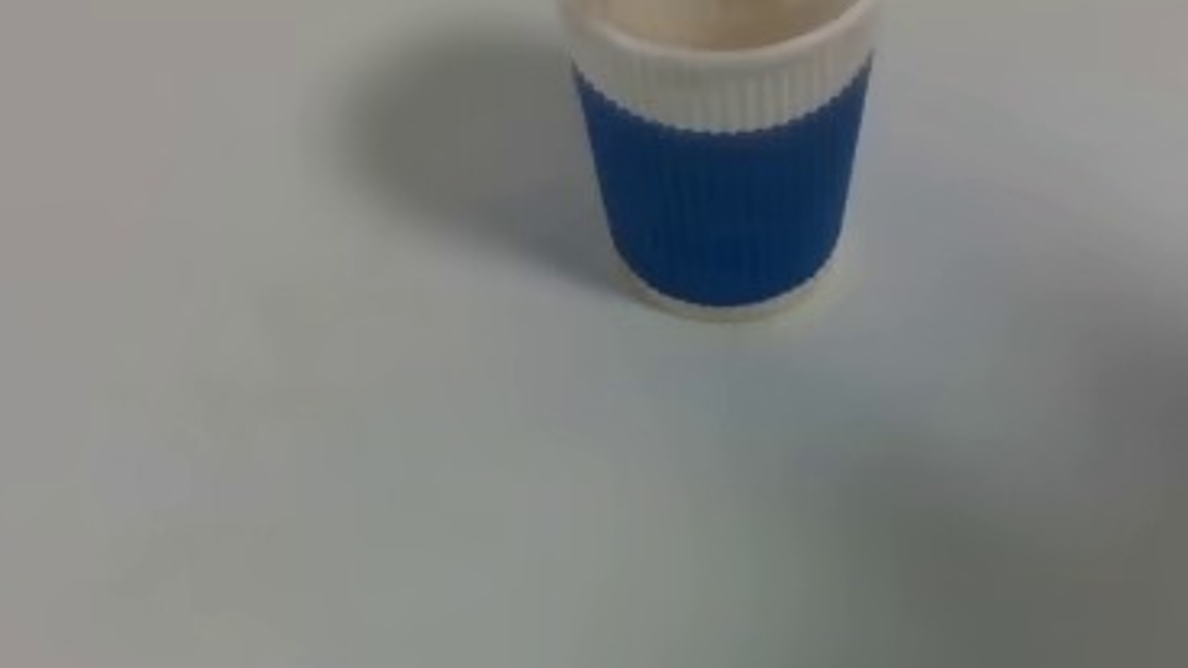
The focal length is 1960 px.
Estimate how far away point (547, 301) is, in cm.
45.6
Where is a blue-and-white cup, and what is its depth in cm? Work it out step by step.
Pixel: (721, 24)
Edge pixels: (579, 91), (866, 91)
Size in the image = 866 - 579 = 287 px
Actual size ≈ 5.9 cm
Depth = focal length * actual size / size in the image = 1960 * 5.9 / 287 = 40.3 cm
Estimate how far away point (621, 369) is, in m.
0.442
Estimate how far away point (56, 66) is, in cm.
51.0
